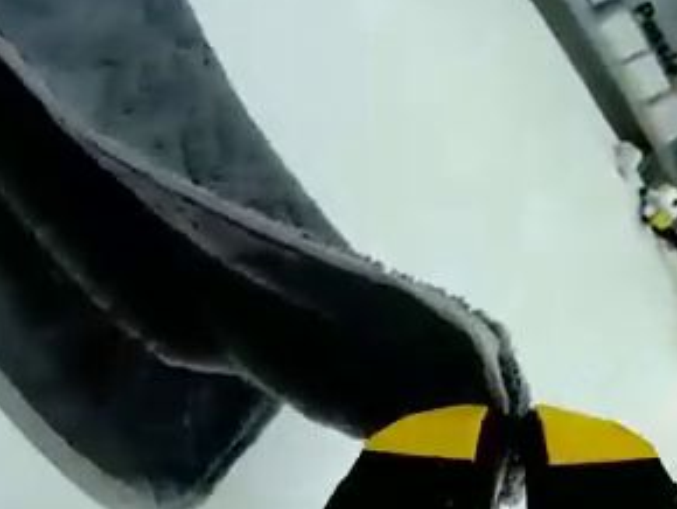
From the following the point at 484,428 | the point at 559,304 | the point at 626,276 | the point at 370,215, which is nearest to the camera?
the point at 484,428

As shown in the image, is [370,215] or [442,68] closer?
[370,215]

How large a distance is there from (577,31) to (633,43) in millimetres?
377

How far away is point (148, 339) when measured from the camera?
0.188m

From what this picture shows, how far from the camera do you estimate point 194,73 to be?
0.247 meters

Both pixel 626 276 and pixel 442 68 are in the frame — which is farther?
pixel 626 276

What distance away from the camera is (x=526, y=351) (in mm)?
399

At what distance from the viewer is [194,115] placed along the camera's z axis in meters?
0.245

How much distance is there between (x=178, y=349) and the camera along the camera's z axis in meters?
0.184

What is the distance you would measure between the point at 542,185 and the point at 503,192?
10.8cm

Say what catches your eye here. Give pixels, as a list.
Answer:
- towel (75,136)

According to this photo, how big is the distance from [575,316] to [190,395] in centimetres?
42.7

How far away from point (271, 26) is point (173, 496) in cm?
29.1

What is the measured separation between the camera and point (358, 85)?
14.58 inches

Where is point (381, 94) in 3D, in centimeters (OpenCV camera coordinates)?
(3.2, -12.9, 38.7)

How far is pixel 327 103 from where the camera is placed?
0.339 metres

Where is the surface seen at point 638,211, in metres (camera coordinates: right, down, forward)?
(0.605, -0.078, 0.870)

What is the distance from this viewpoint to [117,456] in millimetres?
173
